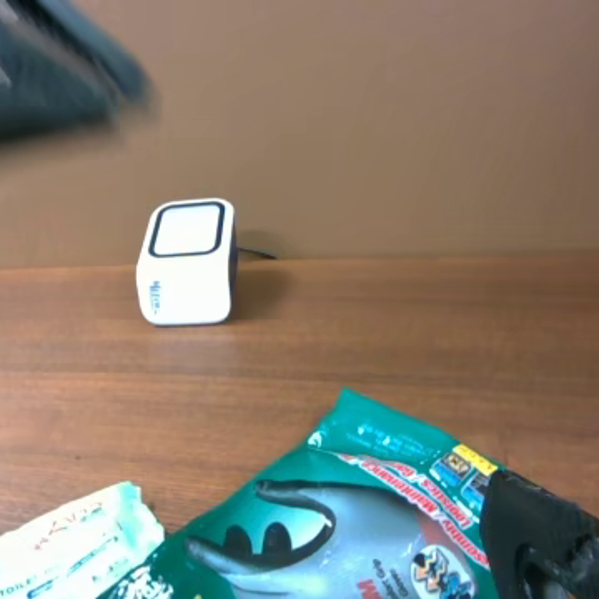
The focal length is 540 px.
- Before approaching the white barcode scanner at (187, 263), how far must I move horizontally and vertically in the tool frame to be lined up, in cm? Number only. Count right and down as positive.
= (-3.5, 10.9)
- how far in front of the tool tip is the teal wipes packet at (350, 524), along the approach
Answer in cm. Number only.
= 12.3
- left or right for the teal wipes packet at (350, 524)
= right
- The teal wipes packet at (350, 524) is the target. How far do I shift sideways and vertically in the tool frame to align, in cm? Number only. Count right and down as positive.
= (6.3, 14.0)
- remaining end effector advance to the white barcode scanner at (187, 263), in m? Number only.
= 0.398
